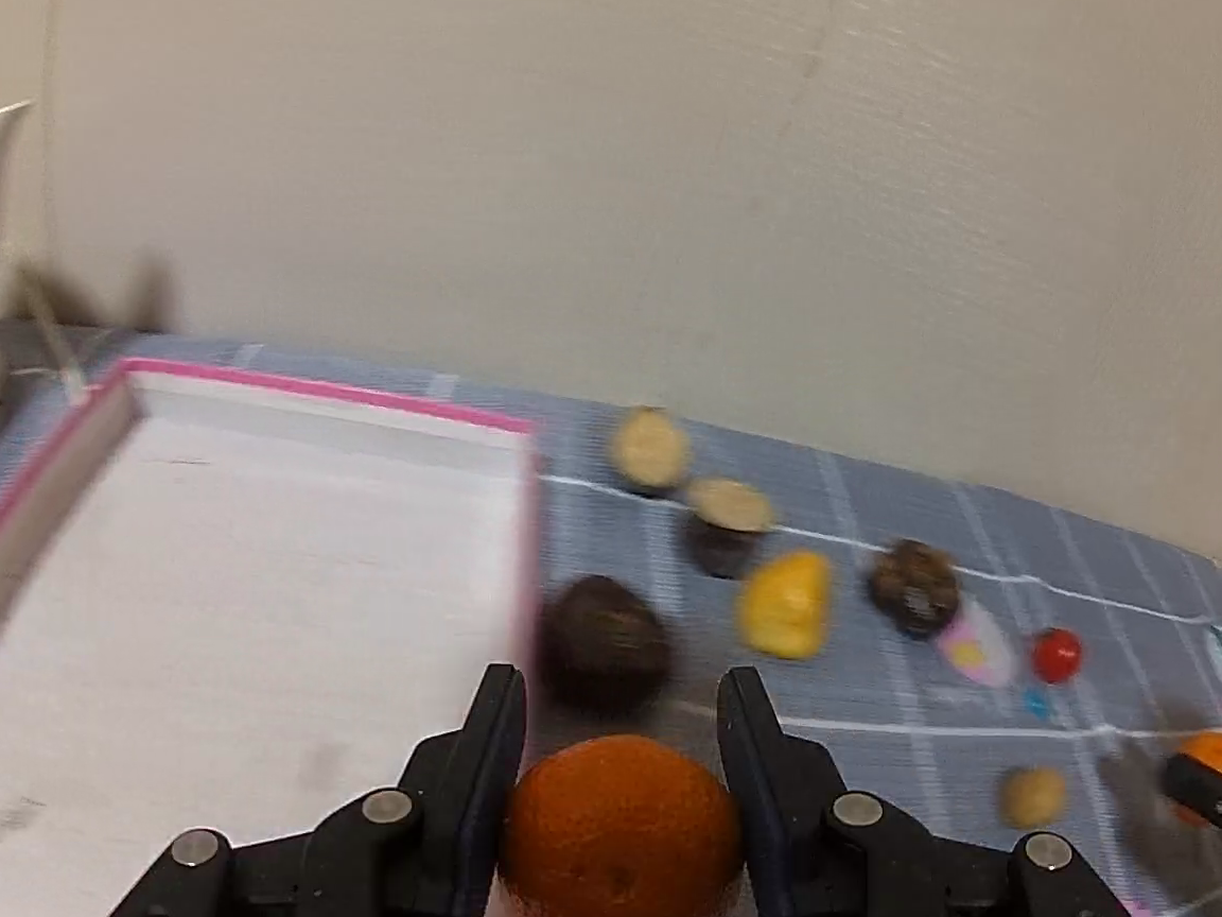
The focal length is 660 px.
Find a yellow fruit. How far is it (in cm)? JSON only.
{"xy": [783, 604], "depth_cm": 23.4}
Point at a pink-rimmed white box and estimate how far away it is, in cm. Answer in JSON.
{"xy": [125, 621], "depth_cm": 16.8}
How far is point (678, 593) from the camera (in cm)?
25.1
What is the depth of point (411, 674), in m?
0.19
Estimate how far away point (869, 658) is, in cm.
25.1
